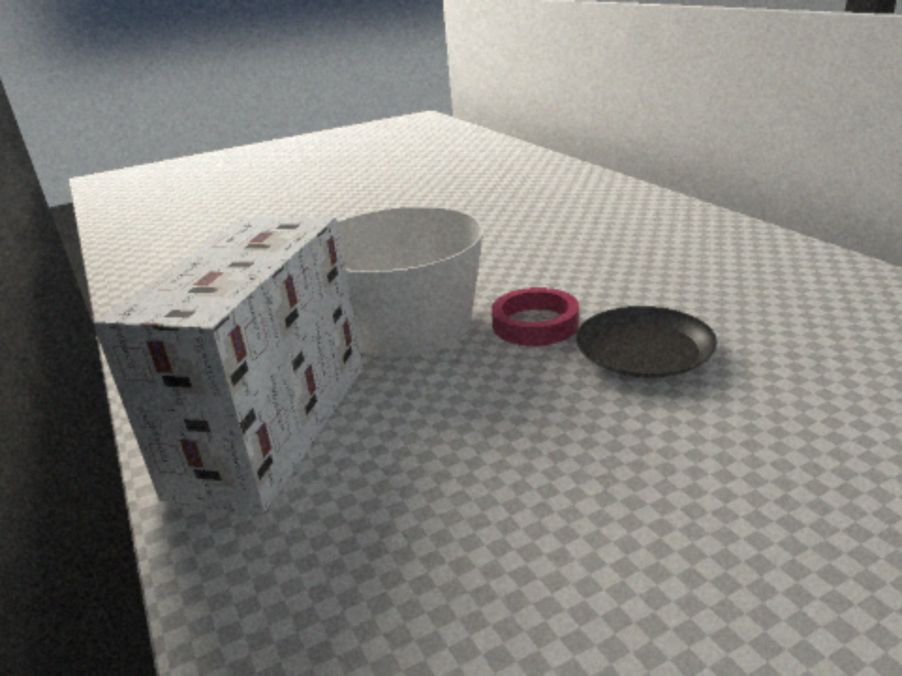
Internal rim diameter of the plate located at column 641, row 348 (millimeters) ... 140
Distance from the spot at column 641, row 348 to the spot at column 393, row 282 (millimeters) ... 268
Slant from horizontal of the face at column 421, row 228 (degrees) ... 79
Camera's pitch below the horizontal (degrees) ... 29
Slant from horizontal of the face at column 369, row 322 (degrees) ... 78
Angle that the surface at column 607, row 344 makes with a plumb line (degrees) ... 90
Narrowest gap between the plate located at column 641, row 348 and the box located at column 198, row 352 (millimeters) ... 228
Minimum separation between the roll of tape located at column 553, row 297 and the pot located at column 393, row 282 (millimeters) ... 21
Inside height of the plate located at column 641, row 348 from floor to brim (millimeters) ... 14
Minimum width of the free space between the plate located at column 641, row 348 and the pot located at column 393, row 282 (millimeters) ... 123
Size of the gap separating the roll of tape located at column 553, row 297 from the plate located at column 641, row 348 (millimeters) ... 12
